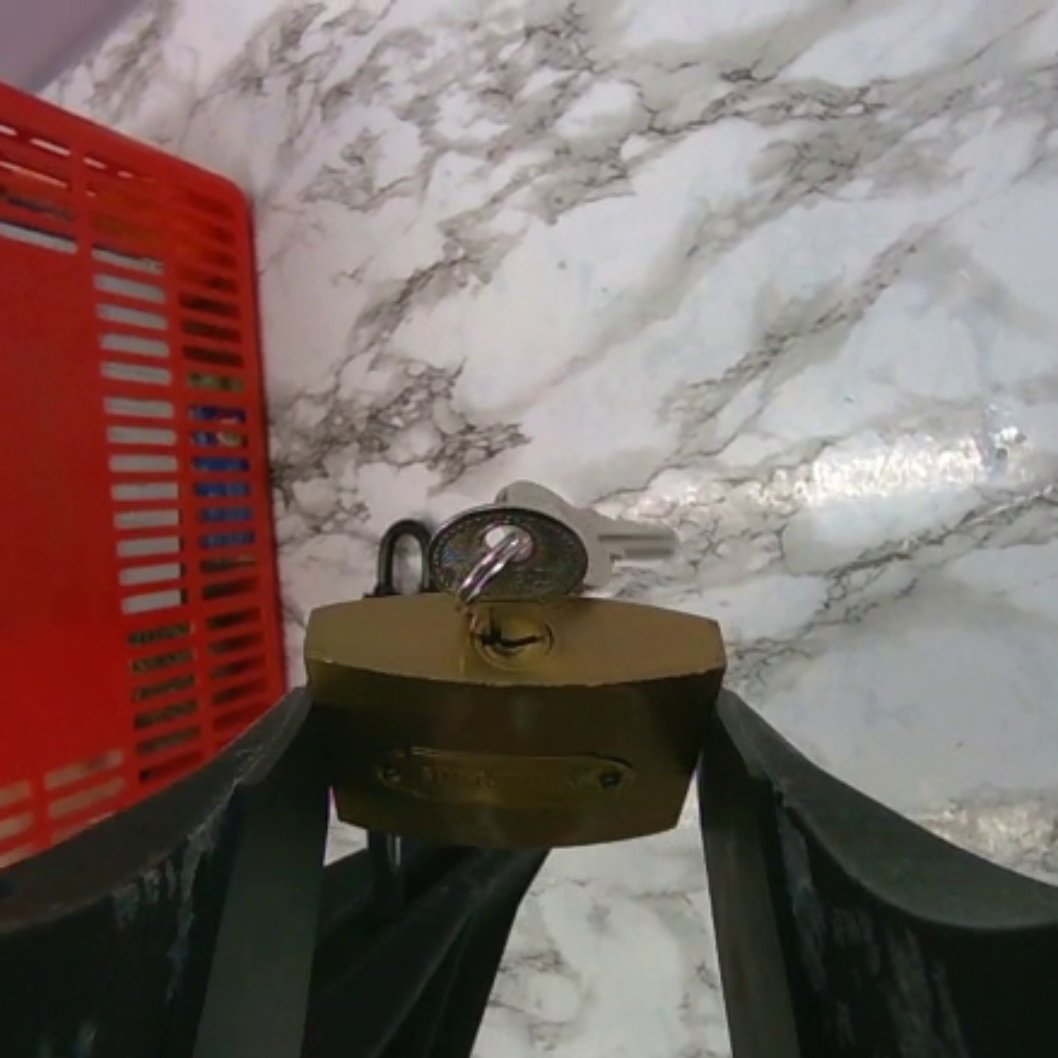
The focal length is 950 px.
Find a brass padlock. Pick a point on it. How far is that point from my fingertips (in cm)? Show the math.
Where the fingertips would meet: at (521, 709), depth ≈ 14.9 cm
Brass padlock: at (524, 724), depth ≈ 13.0 cm
Ahead = object depth − fingertip depth = 13.0 − 14.9 = -1.9 cm
Right of the fingertips ≈ 0.1 cm
Down from the fingertips ≈ 0.0 cm
Total distance = √(ahead² + right² + down²) = √((-1.9)² + 0.1² + 0.0²) = 1.9 cm
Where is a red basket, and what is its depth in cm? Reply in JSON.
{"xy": [20, 319], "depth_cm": 44.3}
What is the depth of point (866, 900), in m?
0.07
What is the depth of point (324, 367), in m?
0.55
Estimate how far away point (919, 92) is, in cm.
33.6
